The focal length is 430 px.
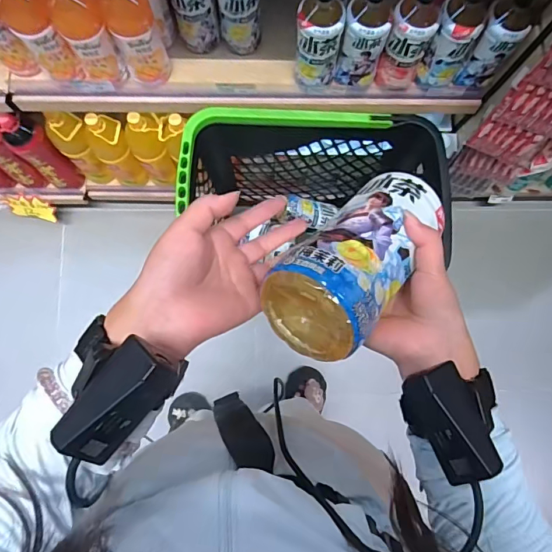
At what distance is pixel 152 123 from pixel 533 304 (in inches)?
68.40

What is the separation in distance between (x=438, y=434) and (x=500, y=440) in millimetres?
73

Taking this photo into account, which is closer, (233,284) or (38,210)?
(233,284)

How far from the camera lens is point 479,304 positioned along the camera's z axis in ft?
6.65

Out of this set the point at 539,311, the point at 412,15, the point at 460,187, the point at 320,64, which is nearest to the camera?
the point at 412,15

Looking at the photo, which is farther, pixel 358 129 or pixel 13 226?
pixel 13 226

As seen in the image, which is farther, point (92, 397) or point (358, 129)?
point (358, 129)

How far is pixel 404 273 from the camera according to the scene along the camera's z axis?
1.099 feet

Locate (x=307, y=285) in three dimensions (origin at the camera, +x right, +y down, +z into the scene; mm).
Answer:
(22, 6, 285)

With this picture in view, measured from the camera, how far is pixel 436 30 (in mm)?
782

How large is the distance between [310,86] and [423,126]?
0.27 meters

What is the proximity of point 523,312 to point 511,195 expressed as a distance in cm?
81.2

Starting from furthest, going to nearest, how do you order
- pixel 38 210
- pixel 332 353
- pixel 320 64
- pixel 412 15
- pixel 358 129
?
pixel 38 210
pixel 358 129
pixel 320 64
pixel 412 15
pixel 332 353

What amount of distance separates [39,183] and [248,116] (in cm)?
71.7

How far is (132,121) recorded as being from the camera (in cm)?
103.5

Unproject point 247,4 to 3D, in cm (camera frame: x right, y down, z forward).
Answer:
(-5.1, -50.9, 82.9)

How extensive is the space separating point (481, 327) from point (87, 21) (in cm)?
199.5

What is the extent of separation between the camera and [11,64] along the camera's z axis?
91.4 cm

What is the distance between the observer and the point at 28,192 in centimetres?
130.8

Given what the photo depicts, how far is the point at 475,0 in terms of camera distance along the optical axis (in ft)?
2.48

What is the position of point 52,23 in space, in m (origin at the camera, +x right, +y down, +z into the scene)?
(-0.392, -0.444, 0.797)

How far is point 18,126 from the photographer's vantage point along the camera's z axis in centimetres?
105.1

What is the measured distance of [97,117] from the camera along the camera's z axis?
1036 mm
